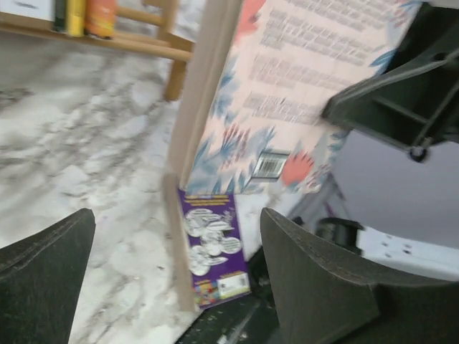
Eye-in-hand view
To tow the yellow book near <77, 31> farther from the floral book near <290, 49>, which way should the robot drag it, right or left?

Left.

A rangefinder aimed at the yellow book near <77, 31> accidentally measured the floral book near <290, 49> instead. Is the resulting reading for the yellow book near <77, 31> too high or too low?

Too low.

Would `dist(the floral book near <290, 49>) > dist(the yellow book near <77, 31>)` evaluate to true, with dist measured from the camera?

No.

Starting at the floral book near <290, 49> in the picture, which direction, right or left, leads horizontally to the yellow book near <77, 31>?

Left.

